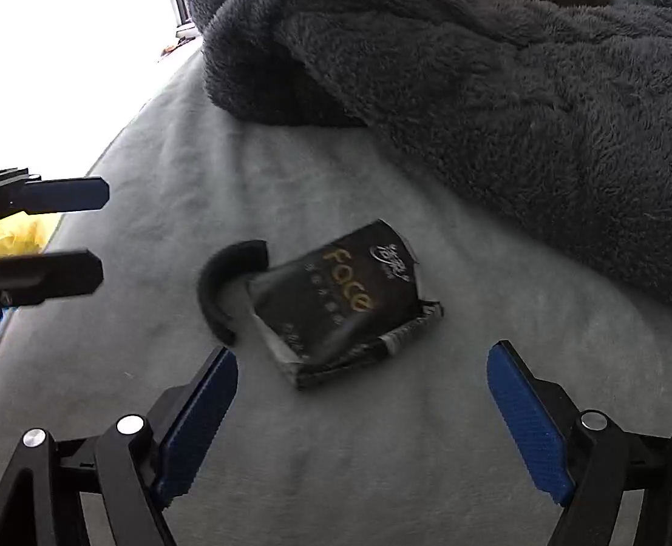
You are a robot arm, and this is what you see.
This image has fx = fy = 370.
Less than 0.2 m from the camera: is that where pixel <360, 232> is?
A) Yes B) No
A)
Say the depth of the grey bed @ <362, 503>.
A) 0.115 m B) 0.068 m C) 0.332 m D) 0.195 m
A)
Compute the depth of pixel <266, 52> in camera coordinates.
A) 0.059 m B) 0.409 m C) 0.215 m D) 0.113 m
C)
